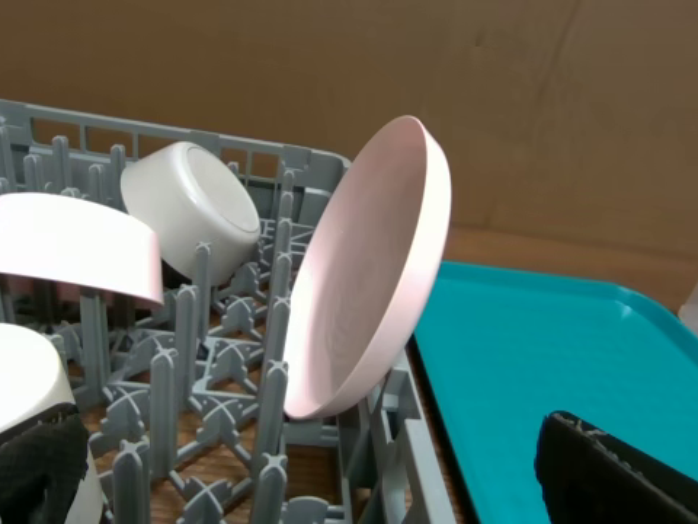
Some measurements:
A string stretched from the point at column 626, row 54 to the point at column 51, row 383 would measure 0.663 m.
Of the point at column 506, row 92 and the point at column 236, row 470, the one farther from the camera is the point at column 506, row 92.
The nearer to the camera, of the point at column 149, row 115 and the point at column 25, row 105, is the point at column 25, row 105.
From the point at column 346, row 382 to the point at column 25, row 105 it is 0.439 m.
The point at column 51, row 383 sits 0.156 m from the camera.
